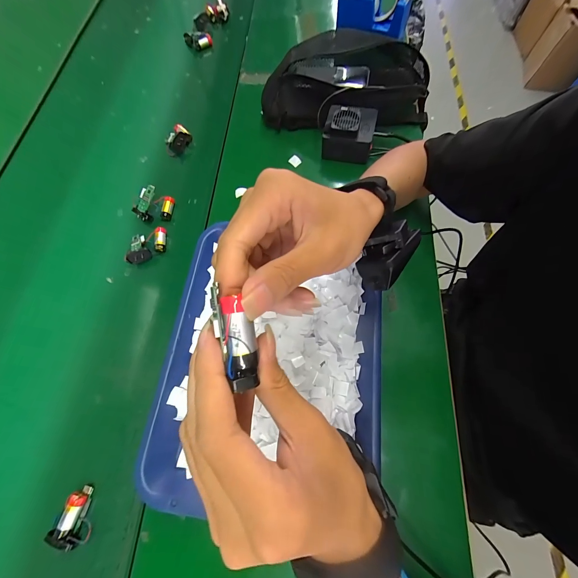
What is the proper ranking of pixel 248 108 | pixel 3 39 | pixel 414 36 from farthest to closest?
pixel 414 36 > pixel 3 39 > pixel 248 108

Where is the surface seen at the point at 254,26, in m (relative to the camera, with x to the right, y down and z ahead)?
(-0.080, -0.619, 0.625)

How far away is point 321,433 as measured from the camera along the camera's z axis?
0.146 m

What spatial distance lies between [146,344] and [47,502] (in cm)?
19.0

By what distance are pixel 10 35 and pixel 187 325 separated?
2.582 ft

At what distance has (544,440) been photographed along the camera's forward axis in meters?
0.248

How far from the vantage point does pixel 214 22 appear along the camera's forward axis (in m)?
0.620

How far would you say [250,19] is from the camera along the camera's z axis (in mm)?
607

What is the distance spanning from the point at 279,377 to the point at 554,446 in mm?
277

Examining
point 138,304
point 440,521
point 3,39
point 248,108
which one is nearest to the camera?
point 440,521

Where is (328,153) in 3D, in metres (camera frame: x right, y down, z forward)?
(0.066, -0.225, 0.442)

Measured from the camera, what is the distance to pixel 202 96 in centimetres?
56.1

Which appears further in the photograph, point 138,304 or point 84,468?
point 138,304

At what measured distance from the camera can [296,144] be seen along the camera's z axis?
20.13 inches

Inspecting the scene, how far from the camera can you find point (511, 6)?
65.40 inches

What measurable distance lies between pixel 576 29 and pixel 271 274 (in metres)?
2.243

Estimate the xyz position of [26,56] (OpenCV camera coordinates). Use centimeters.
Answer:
(-57.8, -51.3, 59.8)

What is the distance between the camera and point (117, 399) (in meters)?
0.360

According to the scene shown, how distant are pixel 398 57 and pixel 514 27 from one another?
2130mm

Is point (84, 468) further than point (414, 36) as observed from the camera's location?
No

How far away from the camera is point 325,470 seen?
13.7 centimetres

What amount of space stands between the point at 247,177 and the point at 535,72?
195.8 centimetres

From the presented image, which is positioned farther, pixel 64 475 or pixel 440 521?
pixel 64 475
